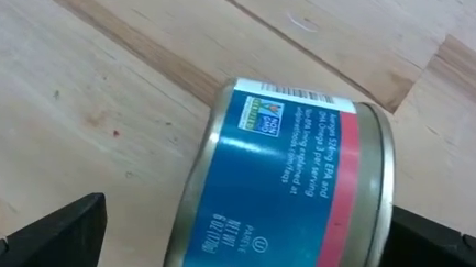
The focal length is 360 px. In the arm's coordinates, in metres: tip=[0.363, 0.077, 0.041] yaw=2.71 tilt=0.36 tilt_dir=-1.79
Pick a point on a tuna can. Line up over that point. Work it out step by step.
Tuna can: at (288, 219)
Spot straight below the gripper: (231, 211)
Error right in the image ≈ 0.013 m
Error up in the image ≈ 0.004 m
Image right, in the arm's axes = (cos(yaw), sin(yaw)) = (cos(2.71), sin(2.71)) = (-0.908, 0.418)
Image up, in the arm's axes = (-sin(yaw), cos(yaw)) = (-0.418, -0.908)
Move = error right × image right + error up × image up = 0.013 × (-0.908, 0.418) + 0.004 × (-0.418, -0.908) = (-0.013, 0.002) m
Target = tip + move = (0.363, 0.077) + (-0.013, 0.002) = (0.350, 0.079) m
Distance to move = √((-0.013)² + 0.002²) = 0.013 m
Lined up before the move (within 0.02 m)? 0.013 < 0.02, so yes
